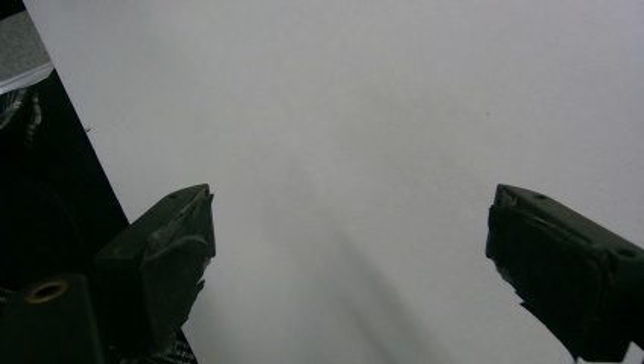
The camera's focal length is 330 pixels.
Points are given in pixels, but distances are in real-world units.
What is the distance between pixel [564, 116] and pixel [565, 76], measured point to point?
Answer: Approx. 3.4 cm.
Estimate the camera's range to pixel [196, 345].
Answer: Approx. 14.8 cm.
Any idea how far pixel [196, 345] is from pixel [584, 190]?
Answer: Approx. 21.6 cm.
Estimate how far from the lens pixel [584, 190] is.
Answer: Approx. 18.2 cm.
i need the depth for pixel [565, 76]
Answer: Approx. 21.7 cm.
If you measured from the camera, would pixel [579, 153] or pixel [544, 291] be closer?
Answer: Pixel [544, 291].
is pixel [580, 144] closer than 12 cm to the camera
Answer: No.
